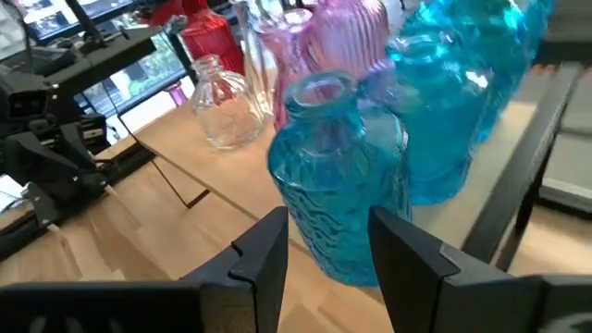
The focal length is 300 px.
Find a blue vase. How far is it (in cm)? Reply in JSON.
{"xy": [435, 91], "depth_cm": 13.7}
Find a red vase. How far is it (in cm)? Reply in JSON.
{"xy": [206, 35], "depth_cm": 35.0}
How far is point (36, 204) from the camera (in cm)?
55.8
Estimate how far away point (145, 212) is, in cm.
50.5
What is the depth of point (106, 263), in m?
0.439
